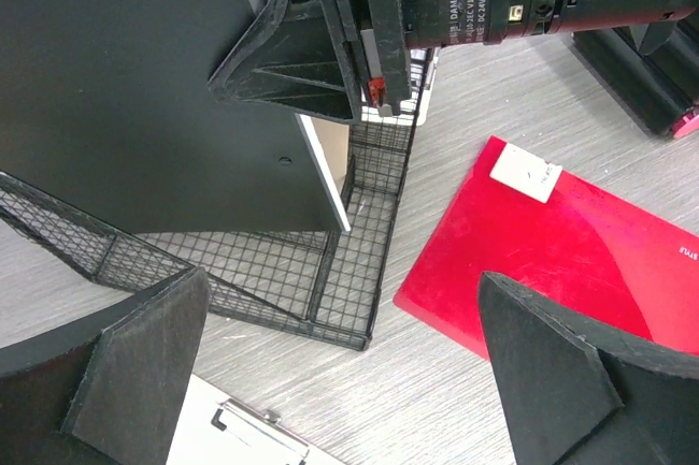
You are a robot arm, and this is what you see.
Exceeds 3.2 centimetres in width: the white label at <522, 171>? -> yes
How far off is the red folder at <582, 246> from the white label at <522, 171>? -> 11.0 centimetres
